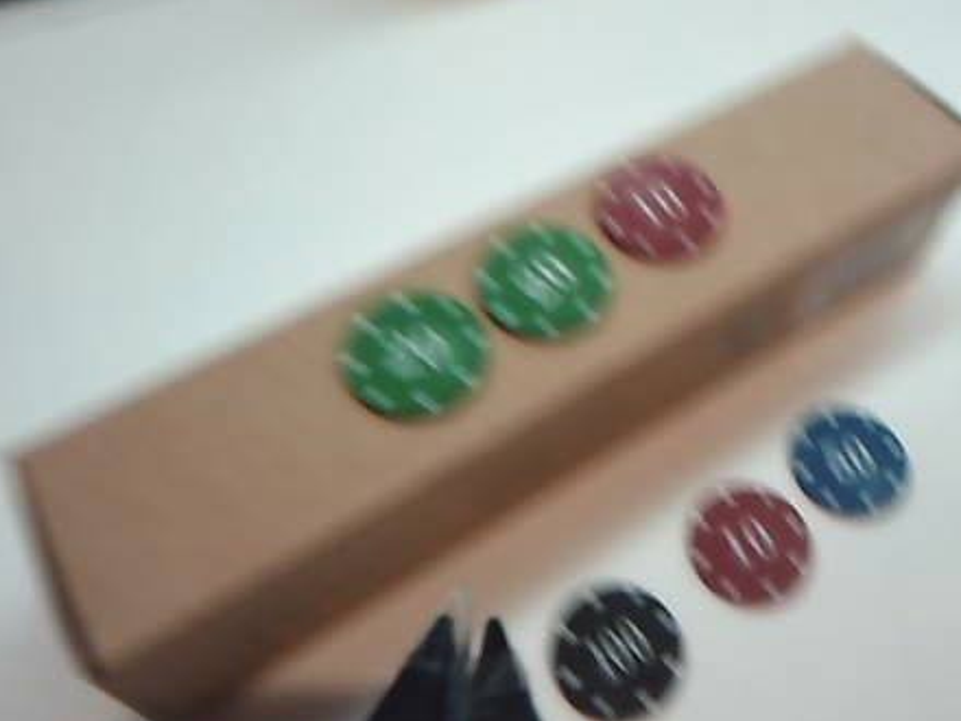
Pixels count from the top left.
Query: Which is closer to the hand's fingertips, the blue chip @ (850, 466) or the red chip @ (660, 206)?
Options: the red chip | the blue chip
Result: the red chip
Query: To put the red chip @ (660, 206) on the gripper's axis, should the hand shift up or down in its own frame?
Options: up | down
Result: down
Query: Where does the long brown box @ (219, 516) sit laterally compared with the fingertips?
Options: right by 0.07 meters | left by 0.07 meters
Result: left by 0.07 meters
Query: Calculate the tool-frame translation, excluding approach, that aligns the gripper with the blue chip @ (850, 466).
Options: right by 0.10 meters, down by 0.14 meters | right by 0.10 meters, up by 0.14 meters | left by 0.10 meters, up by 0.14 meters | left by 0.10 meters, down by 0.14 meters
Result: right by 0.10 meters, down by 0.14 meters
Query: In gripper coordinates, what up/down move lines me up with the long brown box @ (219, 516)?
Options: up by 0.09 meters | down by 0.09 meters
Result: down by 0.09 meters
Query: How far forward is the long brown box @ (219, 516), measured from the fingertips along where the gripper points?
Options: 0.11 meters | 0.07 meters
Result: 0.11 meters
